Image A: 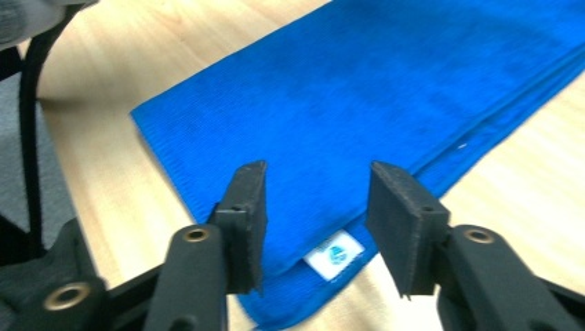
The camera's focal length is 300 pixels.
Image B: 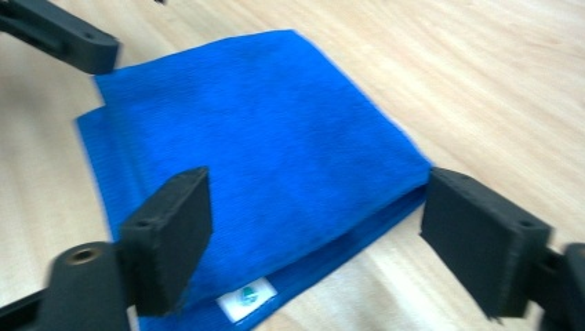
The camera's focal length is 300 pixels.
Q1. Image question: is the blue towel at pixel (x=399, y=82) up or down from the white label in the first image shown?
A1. up

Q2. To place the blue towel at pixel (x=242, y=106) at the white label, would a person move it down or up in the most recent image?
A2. down

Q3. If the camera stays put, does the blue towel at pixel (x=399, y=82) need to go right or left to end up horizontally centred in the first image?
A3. left

